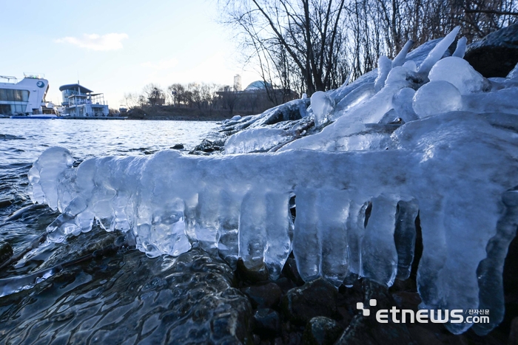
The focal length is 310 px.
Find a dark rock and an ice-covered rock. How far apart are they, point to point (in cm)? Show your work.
Dark rock: pixel (311, 301), depth ~ 69.2 cm
Ice-covered rock: pixel (255, 140), depth ~ 159.2 cm
Gap in the image plane ~ 47.3 cm
Depth gap = 159.2 - 69.2 = 90.0 cm
Distance = sqrt(gap in the image plane**2 + depth gap**2) = sqrt(47.3**2 + 90.0**2) = 101.7 cm
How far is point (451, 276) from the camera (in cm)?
61.0
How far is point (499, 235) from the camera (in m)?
0.59
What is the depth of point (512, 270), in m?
0.67
